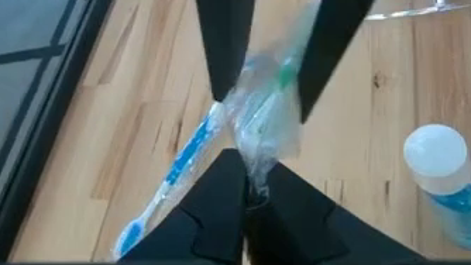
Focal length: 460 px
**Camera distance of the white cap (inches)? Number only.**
6.9

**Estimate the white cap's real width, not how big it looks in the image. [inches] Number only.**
0.9

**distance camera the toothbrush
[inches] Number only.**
13.6

